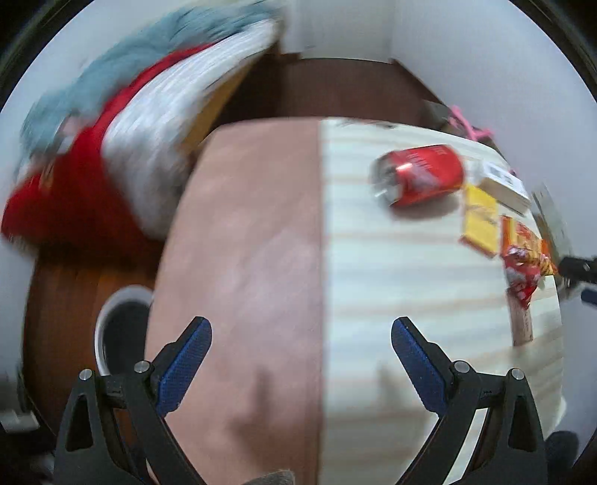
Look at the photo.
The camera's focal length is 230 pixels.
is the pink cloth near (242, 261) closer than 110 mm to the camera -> no
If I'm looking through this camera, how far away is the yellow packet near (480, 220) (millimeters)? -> around 218 mm
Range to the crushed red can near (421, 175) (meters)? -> around 0.201 m
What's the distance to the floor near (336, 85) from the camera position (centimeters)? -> around 122.6 cm
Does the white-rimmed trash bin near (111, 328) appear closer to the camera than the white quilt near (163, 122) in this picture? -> no
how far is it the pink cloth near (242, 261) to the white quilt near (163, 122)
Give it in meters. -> around 0.332 m
